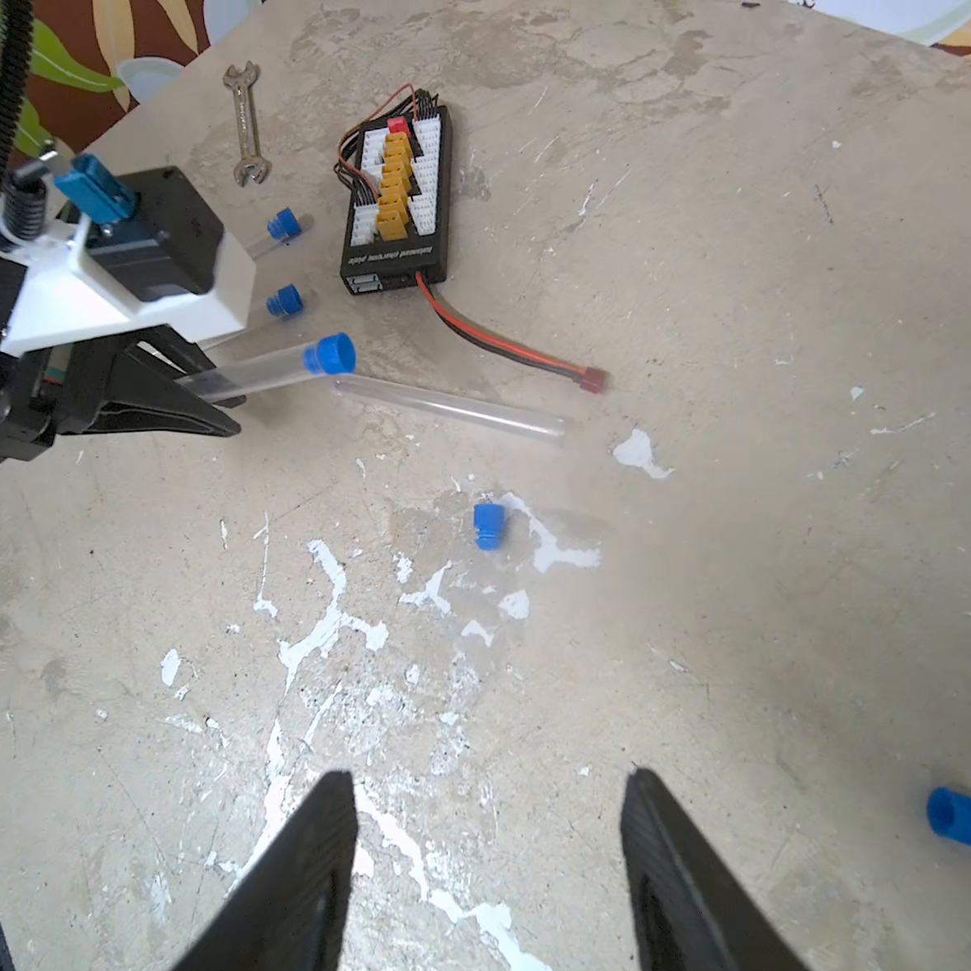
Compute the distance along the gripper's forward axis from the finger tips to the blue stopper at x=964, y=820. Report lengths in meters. 0.066 m
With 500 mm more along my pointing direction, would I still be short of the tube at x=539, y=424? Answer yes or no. no
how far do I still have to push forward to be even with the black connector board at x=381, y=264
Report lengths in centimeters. 31.1 cm
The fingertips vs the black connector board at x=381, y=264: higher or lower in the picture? lower
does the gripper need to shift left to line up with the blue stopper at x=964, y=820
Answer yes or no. no
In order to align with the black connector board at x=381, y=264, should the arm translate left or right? left
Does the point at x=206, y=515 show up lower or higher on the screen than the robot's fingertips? higher
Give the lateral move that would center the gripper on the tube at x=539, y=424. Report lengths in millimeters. right: 28 mm
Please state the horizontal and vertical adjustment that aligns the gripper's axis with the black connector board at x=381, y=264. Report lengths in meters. left: 0.069 m, then up: 0.051 m
